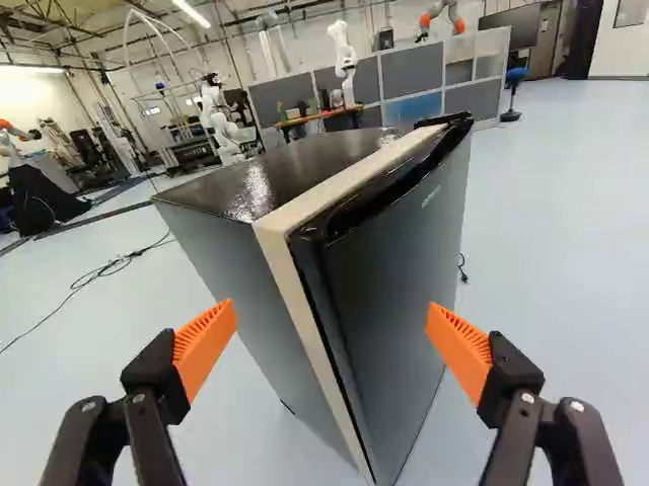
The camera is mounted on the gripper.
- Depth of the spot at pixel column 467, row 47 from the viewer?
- approximately 308.1 centimetres
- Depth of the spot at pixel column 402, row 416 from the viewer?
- approximately 52.0 centimetres
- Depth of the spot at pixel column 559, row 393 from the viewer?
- approximately 73.0 centimetres
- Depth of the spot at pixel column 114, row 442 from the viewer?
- approximately 10.1 centimetres
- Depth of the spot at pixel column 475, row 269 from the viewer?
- approximately 123.7 centimetres
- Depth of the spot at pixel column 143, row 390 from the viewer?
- approximately 10.0 centimetres
